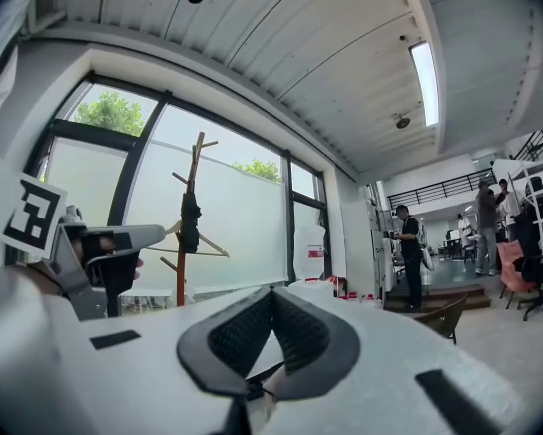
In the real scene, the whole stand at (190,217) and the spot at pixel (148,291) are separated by 84 centimetres, point to point.
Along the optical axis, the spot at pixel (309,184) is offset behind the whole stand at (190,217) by 202 centimetres.
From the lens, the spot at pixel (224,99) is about 129 centimetres away.
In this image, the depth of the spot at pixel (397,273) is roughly 324 centimetres.
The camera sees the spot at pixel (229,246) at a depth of 139 centimetres.
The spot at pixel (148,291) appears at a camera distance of 85 centimetres.
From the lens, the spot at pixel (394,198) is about 366 centimetres away.
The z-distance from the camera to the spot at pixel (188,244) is 54 centimetres.
